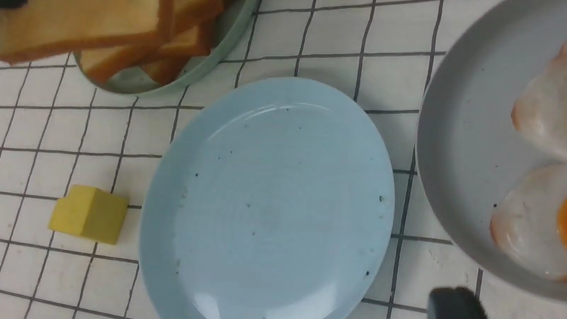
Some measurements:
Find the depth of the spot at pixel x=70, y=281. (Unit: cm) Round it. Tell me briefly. The spot at pixel x=70, y=281 is at a depth of 51 centimetres.
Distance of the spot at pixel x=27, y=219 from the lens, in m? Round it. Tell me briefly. Relative to the camera, the spot at pixel x=27, y=219 sits at a depth of 0.56 metres.
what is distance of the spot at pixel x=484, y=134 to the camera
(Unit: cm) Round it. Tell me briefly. In this image, the depth of the spot at pixel x=484, y=134 is roughly 37 centimetres.
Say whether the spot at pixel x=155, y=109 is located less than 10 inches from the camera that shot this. no
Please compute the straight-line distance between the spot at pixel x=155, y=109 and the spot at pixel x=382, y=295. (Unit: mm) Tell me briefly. Going straight from the spot at pixel x=155, y=109 to the spot at pixel x=382, y=295 covers 254 millimetres.
